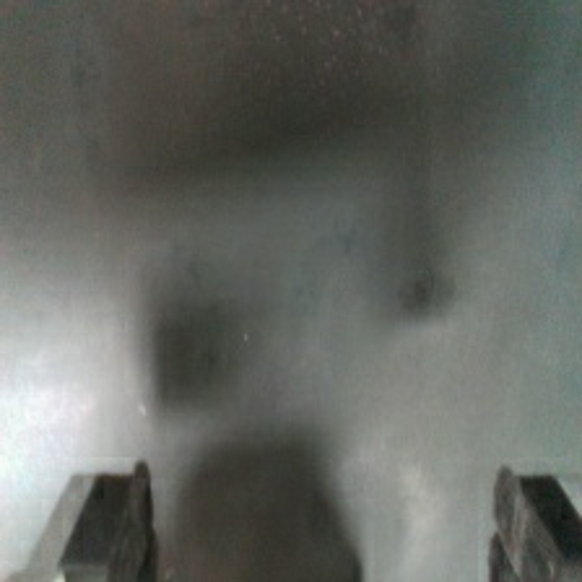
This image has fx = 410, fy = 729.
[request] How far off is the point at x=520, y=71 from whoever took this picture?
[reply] 9.5 cm
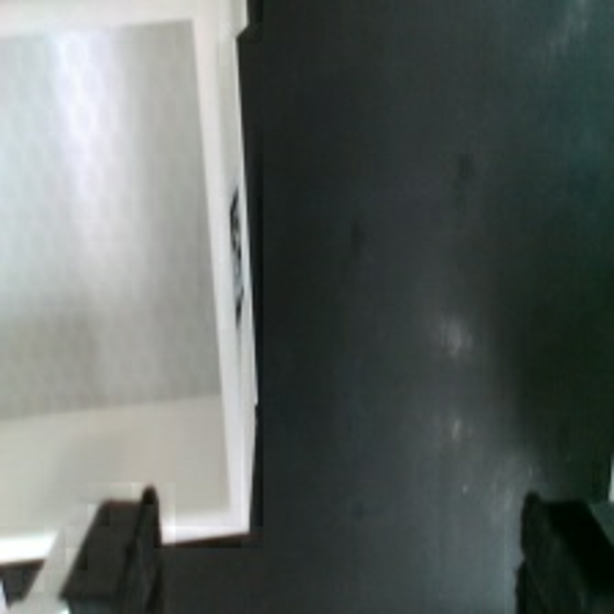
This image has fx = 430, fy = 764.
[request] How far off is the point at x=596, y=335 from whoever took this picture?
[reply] 16.8 cm
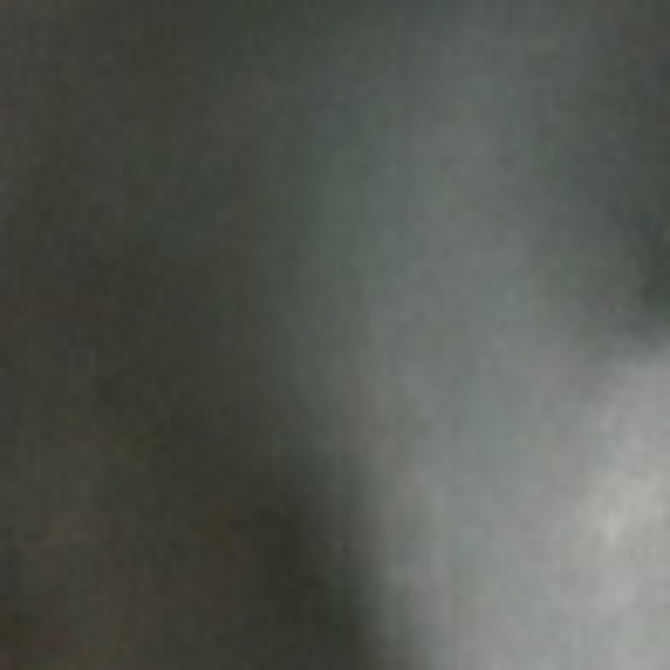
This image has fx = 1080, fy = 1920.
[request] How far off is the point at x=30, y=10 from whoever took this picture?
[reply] 8.5 cm
